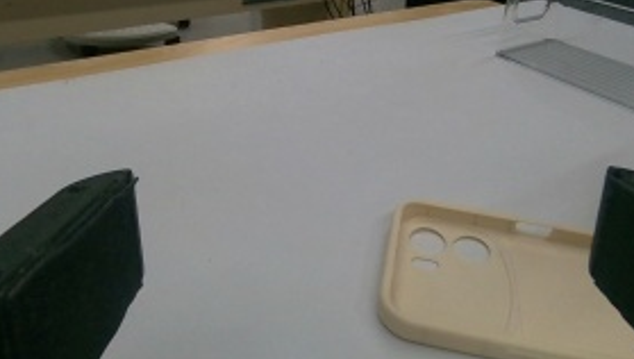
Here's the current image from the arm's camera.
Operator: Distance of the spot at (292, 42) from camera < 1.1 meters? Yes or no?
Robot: Yes.
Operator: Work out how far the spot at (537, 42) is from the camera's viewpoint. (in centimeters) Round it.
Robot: About 46 centimeters.
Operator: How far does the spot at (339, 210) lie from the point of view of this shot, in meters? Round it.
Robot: About 0.27 meters.
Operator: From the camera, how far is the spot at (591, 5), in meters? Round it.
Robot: About 0.41 meters.
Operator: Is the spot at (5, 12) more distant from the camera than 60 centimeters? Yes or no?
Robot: Yes.
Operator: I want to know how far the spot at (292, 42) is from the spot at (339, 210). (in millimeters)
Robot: About 267 millimeters.
